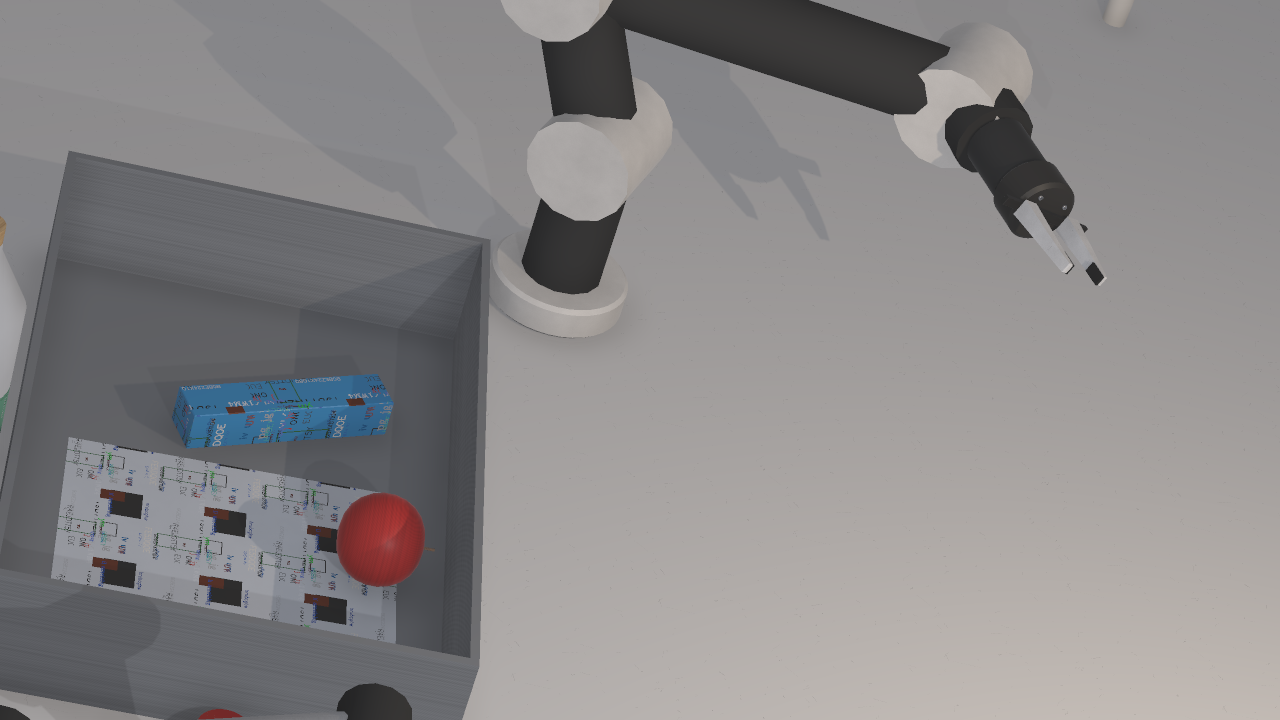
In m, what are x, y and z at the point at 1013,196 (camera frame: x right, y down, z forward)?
(0.348, -0.152, 3.367)

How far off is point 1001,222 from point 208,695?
1.284 meters

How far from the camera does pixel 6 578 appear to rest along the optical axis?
285.7 centimetres

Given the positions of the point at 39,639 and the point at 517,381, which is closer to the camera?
the point at 39,639

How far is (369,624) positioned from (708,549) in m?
0.367

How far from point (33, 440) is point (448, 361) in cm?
43.8

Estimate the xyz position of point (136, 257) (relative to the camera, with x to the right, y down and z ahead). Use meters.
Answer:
(-0.473, -0.096, 3.396)

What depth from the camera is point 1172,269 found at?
3.915 metres

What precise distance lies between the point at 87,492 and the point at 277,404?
201 millimetres

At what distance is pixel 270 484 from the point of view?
10.554 feet

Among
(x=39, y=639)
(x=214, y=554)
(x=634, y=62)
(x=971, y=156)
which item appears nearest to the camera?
(x=39, y=639)

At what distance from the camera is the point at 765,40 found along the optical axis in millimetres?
3396

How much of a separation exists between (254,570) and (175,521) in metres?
0.085

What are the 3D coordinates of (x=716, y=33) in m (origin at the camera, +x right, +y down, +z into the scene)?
(0.072, -0.306, 3.385)

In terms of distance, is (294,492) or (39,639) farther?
(294,492)

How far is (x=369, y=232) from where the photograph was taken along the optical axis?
338.4cm

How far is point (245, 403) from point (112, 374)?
136 millimetres

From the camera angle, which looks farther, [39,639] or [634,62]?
[634,62]

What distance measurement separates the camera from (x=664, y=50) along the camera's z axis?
3992mm

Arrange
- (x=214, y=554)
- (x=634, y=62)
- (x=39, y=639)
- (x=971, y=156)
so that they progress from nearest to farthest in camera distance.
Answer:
1. (x=39, y=639)
2. (x=214, y=554)
3. (x=971, y=156)
4. (x=634, y=62)

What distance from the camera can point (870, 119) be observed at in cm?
399.3

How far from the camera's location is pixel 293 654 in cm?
291.0

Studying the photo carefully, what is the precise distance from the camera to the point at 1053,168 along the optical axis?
338.4 centimetres
